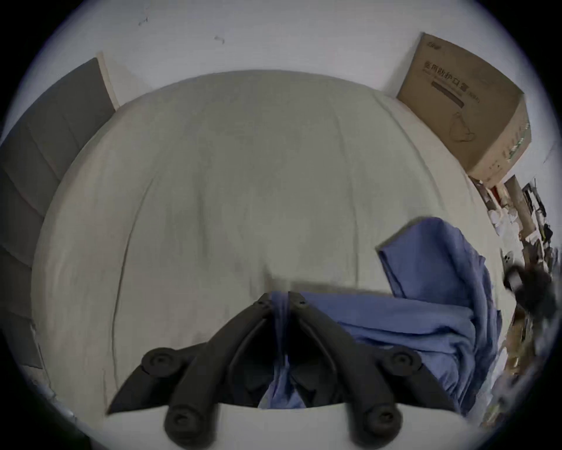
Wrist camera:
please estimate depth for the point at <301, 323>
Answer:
Around 2.9 in
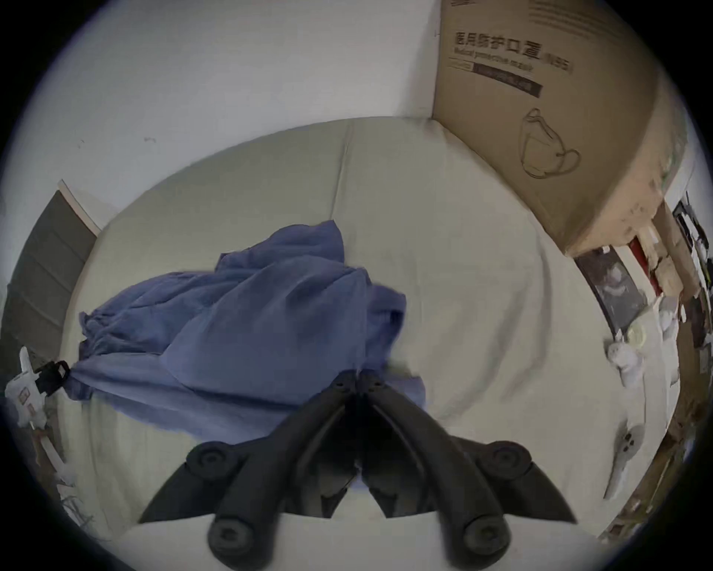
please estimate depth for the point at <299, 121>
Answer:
Around 19.1 in
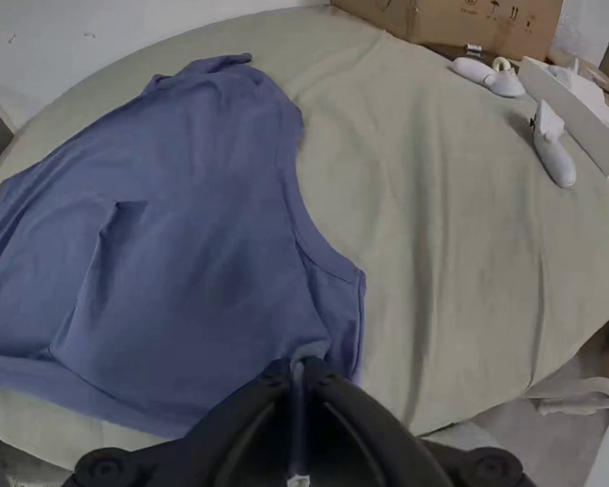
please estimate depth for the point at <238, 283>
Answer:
Around 6.8 in
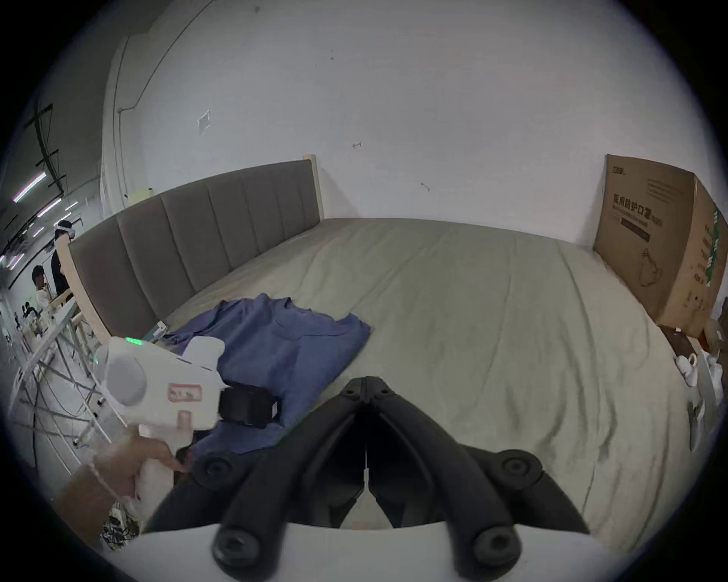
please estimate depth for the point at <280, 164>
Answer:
Around 32.0 in
